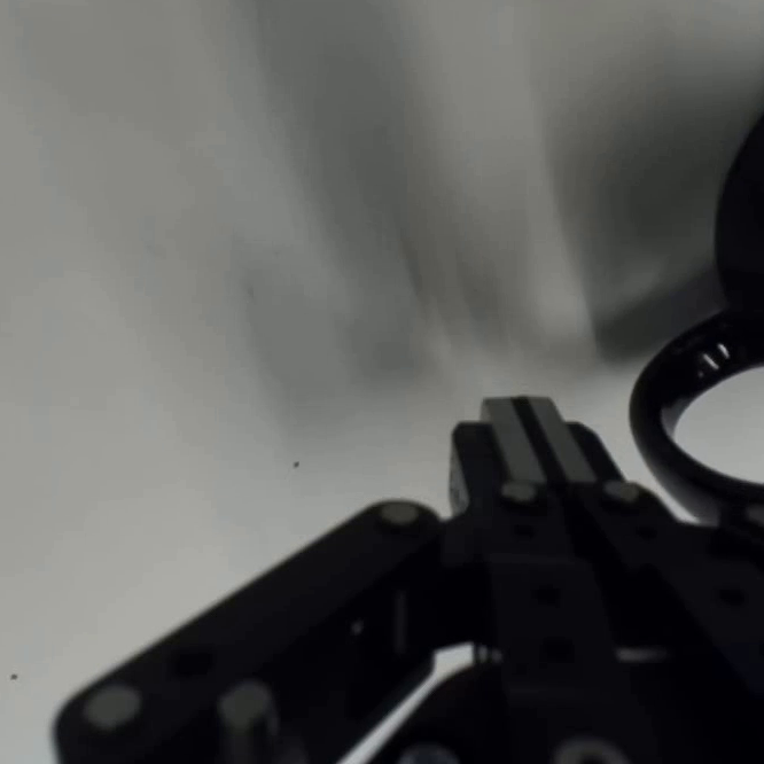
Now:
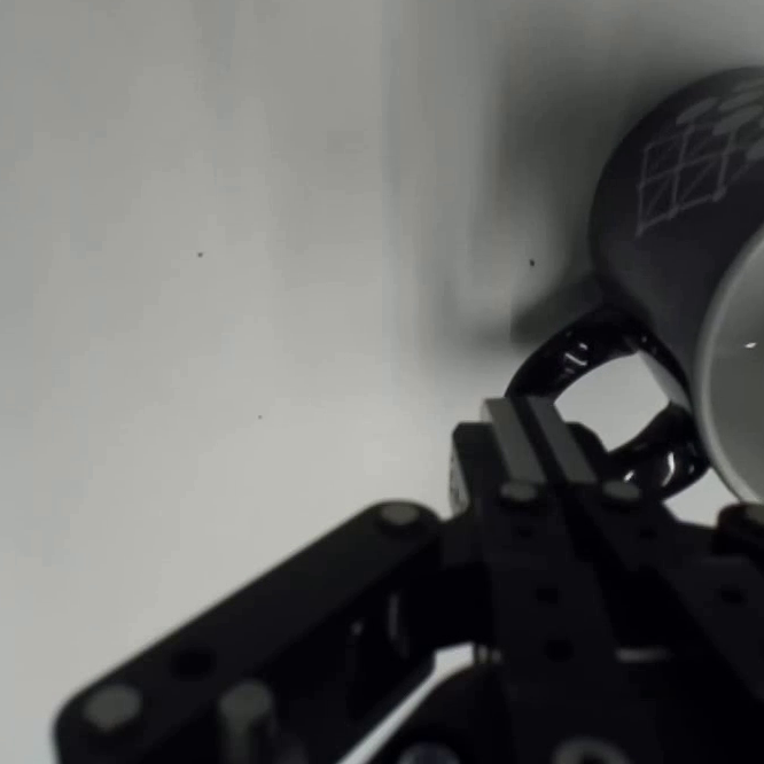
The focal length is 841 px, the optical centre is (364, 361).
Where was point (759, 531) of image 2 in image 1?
on the gripper
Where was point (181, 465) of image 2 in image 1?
hidden
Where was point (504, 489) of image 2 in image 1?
on the gripper
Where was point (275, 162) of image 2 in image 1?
[357, 339]
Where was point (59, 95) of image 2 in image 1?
[91, 340]
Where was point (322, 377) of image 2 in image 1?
hidden
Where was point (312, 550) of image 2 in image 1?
on the gripper
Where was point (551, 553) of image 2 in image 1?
on the gripper
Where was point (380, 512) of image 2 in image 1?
on the gripper
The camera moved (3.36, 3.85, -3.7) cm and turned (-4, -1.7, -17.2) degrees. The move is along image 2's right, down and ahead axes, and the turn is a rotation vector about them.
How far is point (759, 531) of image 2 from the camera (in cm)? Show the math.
Match in image 1: it moves with the camera, so can't triangulate
Depth by eye ≈ 12.0 cm
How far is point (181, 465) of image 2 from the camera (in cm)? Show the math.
Match in image 1: hidden, so can't triangulate
Depth by eye ≈ 28.5 cm
